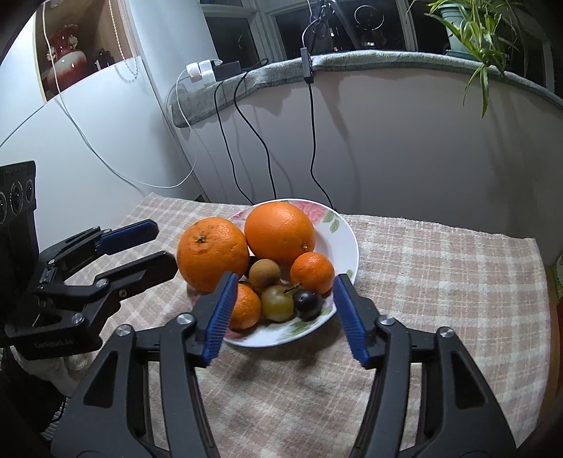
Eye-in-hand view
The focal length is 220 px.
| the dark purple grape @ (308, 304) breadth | 2.1 centimeters |
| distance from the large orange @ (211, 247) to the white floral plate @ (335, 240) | 12.1 centimeters |
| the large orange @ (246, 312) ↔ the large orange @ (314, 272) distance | 6.1 centimeters |
